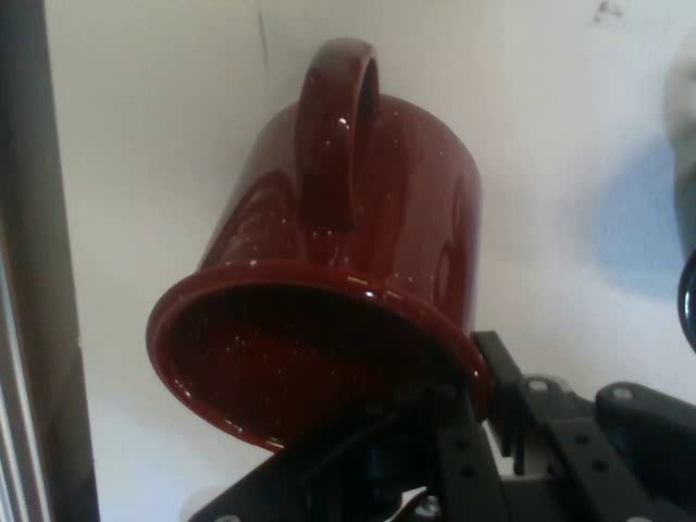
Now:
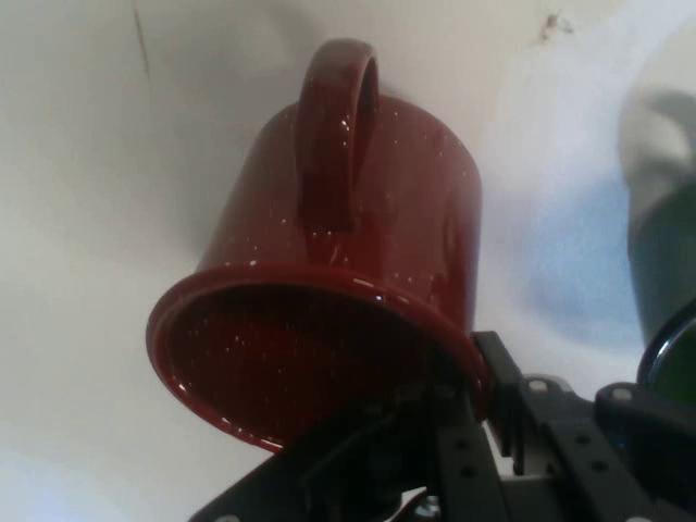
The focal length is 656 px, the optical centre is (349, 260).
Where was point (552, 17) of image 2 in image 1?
[605, 3]
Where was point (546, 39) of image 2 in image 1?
[599, 22]
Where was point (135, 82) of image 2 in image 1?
[255, 69]
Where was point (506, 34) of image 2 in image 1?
[565, 18]
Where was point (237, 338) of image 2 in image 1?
moved
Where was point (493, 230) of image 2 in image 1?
[554, 190]
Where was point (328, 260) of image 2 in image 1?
moved
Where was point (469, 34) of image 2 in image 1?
[534, 19]
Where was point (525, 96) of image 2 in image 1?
[582, 70]
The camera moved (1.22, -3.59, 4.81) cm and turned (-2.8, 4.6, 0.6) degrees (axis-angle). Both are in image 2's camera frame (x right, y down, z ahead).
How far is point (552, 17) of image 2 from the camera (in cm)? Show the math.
In image 1: (605, 3)
Lens distortion: small
Without the rotation = (605, 3) rotated by (2.8, -4.6, -0.6) degrees = (548, -29)
Shift in y = -29 - 17 = -46 px
Pixels from centre = -29 - 260 = -289 px
Depth = (focal length · move down - pixels from centre · move ahead) / shift = (656 · (-3.59) - (-289) · 4.81) / (-46) = (-2355.04 - (-1390.09)) / (-46) = -964.95 / (-46) = 21.0 cm
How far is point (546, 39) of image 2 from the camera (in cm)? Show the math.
In image 1: (599, 22)
Lens distortion: small
Without the rotation = (599, 22) rotated by (2.8, -4.6, -0.6) degrees = (542, -10)
Shift in y = -10 - 39 = -49 px
Pixels from centre = -10 - 260 = -270 px
Depth = (focal length · move down - pixels from centre · move ahead) / shift = (656 · (-3.59) - (-270) · 4.81) / (-49) = (-2355.04 - (-1298.7)) / (-49) = -1056.34 / (-49) = 21.6 cm
